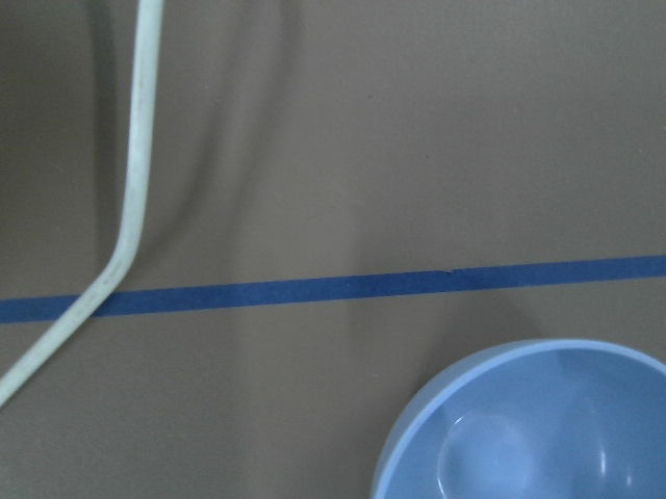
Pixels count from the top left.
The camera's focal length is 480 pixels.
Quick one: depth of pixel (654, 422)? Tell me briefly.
Somewhere near 18.9cm.
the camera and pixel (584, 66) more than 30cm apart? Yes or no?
No
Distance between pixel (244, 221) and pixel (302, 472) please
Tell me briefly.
11.3cm or so.
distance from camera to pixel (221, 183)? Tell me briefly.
Roughly 20.5cm from the viewpoint.
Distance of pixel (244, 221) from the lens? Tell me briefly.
The camera is 20.6cm from pixel (244, 221).
